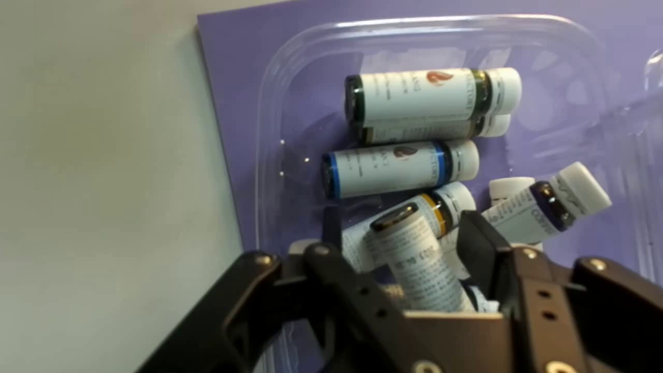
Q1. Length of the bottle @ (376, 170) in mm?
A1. Based on the photo, the length of the bottle @ (376, 170) is estimated at 77 millimeters.

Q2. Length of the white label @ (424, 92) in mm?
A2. Based on the photo, the length of the white label @ (424, 92) is estimated at 51 millimeters.

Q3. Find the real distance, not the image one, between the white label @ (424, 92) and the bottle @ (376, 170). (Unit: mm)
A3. The estimated distance from the bottle @ (376, 170) to the white label @ (424, 92) is 41 millimeters.

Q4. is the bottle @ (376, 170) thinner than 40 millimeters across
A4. yep

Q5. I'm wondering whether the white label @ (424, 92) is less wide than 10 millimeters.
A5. nope

